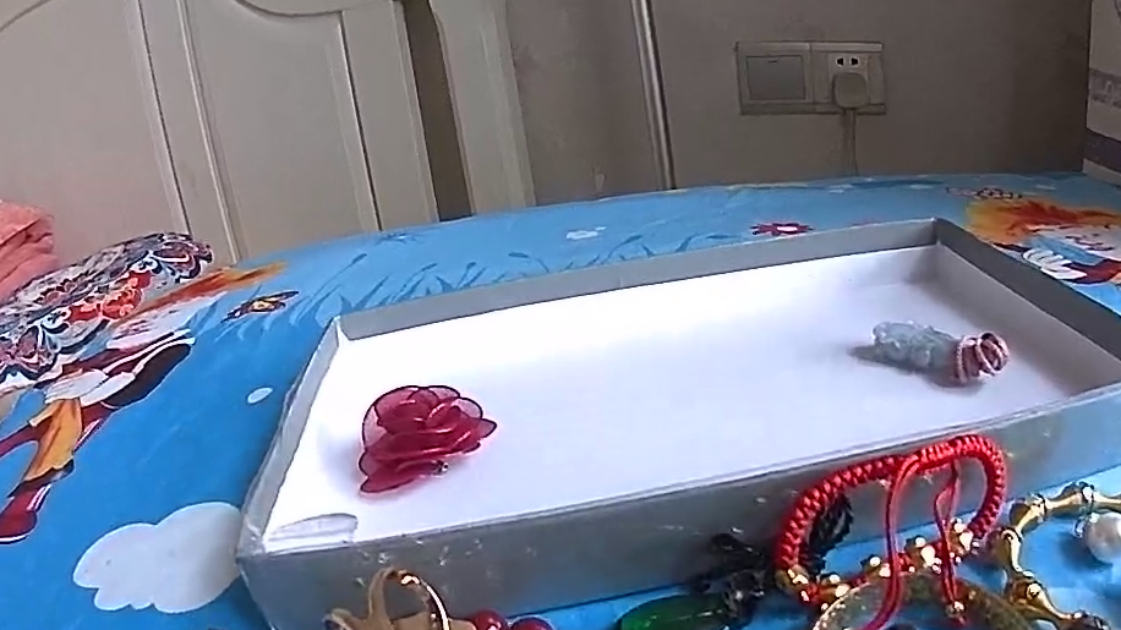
> If this photo were mirrored left to right, would the part of the white headboard seen at 173,89 end up on the left half?
Options: no | yes
no
> If the camera panned right, would the white headboard seen at 173,89's distance from the centre of the view grow?
Options: yes | no
yes
